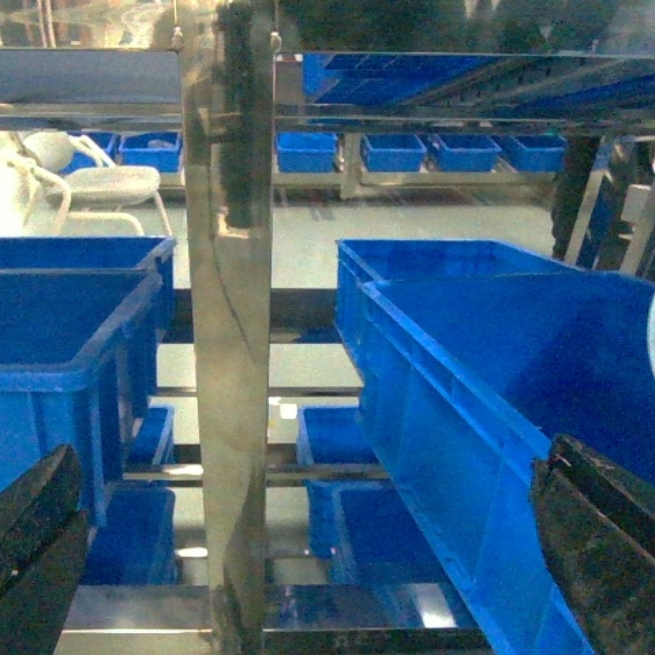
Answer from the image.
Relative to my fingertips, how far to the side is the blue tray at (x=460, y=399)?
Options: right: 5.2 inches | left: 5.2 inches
right: 5.2 inches

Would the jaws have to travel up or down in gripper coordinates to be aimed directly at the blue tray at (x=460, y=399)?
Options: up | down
down

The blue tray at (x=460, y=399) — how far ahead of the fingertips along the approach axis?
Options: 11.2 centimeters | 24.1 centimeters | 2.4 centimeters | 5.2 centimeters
24.1 centimeters

